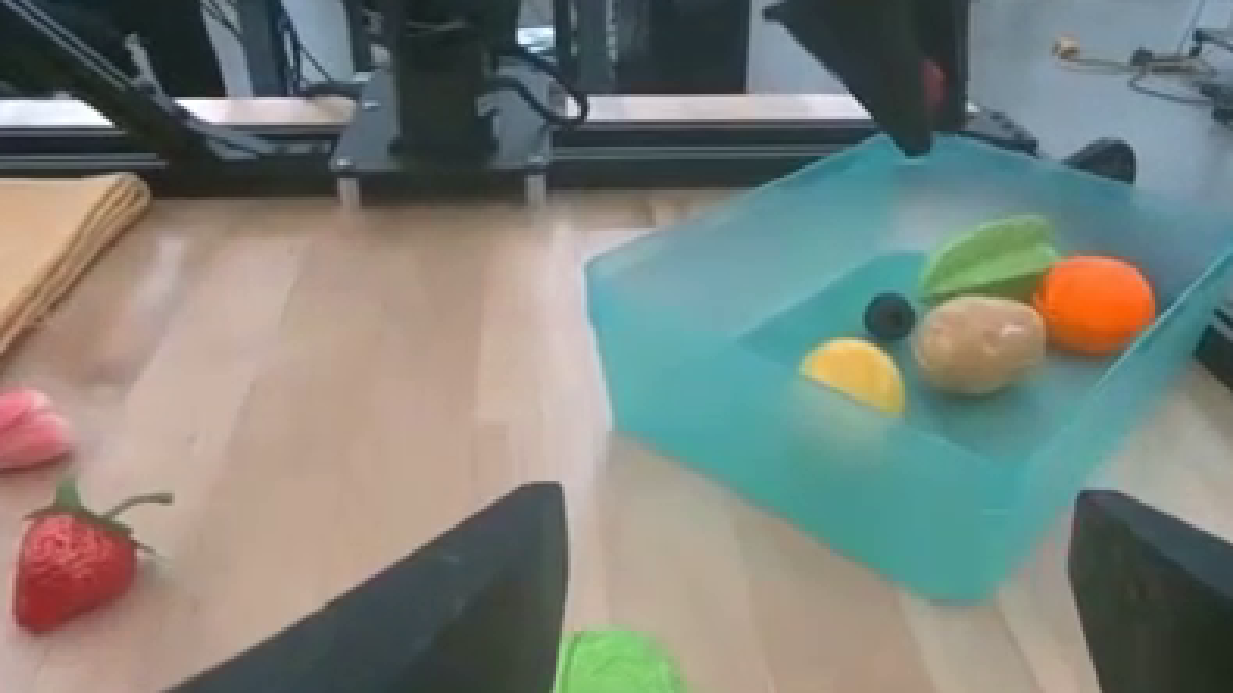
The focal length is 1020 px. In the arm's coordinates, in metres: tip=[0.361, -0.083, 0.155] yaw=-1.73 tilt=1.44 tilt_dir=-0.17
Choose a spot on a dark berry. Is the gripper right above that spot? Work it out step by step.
Dark berry: pixel (888, 316)
Going straight down, the gripper lands: below the image
Gap right in the image ≈ 0.068 m
Gap up in the image ≈ 0.339 m
Image right, in the arm's axes = (cos(yaw), sin(yaw)) = (cos(-1.73), sin(-1.73)) = (-0.159, -0.987)
Image up, in the arm's axes = (-sin(yaw), cos(yaw)) = (0.987, -0.159)
Move = gap right × image right + gap up × image up = 0.068 × (-0.159, -0.987) + 0.339 × (0.987, -0.159) = (0.324, -0.121) m
Target = tip + move = (0.361, -0.083) + (0.324, -0.121) = (0.685, -0.204) m
Length of the move = √(0.324² + (-0.121)²) = 0.346 m
Lined up (within 0.02 m)? 0.346 ≥ 0.02, so no
